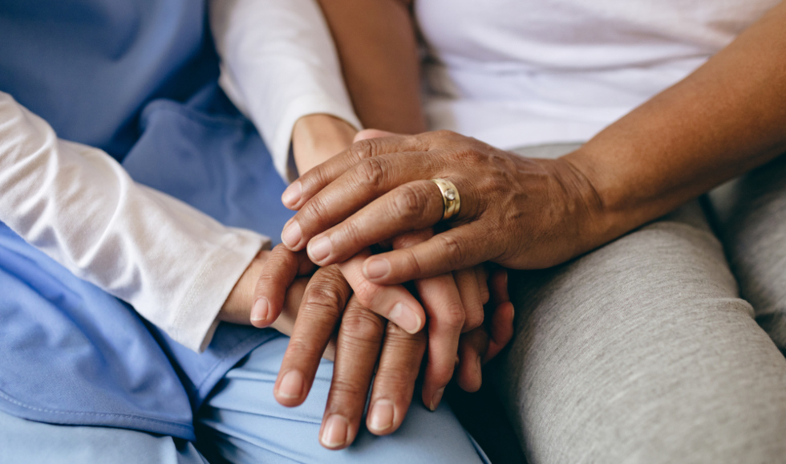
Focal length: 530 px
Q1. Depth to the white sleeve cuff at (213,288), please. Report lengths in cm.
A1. 30.9 centimeters

